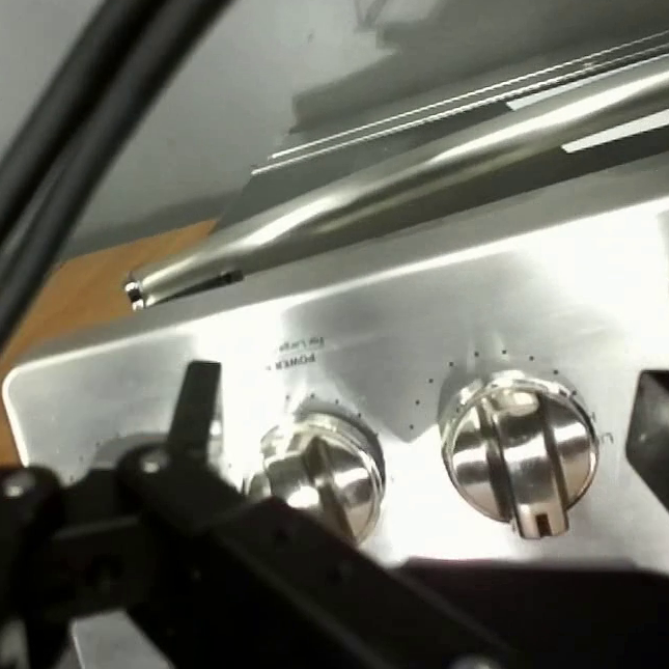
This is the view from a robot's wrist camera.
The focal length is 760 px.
how wide the round silver knob at (521,440) is (m)?
0.05 m
